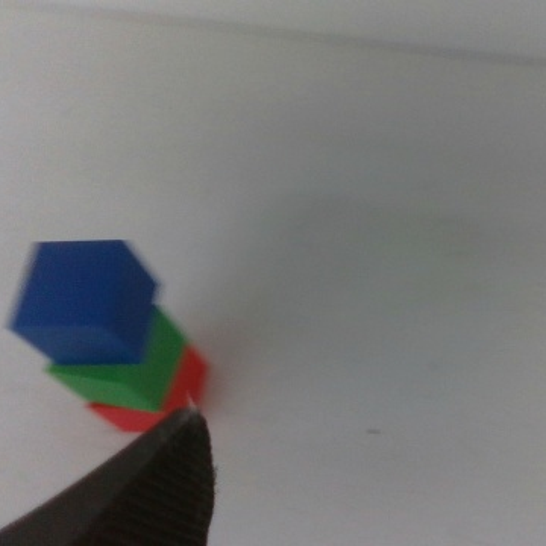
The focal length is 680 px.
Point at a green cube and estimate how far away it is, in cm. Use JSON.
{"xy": [128, 385], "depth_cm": 38.0}
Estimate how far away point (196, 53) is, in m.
0.637
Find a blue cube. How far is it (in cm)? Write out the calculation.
Position in the image: (84, 313)
Opposite edges: (83, 241), (83, 363)
Apparent size = 363 - 241 = 122 px
True size ~ 6.6 cm
Distance = focal length * true size / apparent size = 680 * 6.6 / 122 = 36.8 cm
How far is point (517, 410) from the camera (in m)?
0.443
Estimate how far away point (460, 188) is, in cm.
53.4
